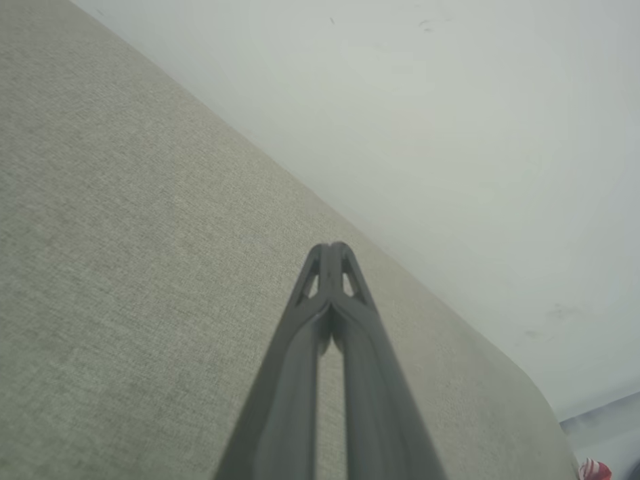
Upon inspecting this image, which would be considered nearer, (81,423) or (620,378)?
(81,423)

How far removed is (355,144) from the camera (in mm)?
590

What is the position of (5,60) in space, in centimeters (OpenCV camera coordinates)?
(-22.0, -12.5, 23.1)

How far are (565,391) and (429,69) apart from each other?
1069mm

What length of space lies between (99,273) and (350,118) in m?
0.476

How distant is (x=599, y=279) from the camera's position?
2.338 ft

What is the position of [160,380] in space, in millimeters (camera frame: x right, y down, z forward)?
(-80, 70, 174)

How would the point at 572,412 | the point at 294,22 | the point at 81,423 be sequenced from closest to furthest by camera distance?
the point at 81,423, the point at 294,22, the point at 572,412

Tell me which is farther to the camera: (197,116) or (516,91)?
(516,91)

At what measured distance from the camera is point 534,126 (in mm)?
539

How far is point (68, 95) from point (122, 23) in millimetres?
380

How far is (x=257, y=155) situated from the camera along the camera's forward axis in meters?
0.393

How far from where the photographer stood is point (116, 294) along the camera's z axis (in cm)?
18.5

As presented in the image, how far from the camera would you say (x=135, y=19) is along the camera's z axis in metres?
0.515

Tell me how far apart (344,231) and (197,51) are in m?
0.387

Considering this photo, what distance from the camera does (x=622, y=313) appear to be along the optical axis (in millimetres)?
766

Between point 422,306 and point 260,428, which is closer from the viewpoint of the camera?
point 260,428

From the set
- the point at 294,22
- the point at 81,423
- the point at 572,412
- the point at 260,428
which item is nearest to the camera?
the point at 260,428

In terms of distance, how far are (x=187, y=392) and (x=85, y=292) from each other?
2.85 inches

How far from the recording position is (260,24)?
49.9cm

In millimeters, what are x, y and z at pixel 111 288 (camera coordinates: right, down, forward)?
(-110, 25, 184)

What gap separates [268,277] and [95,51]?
0.269m

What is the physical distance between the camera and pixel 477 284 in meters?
0.750
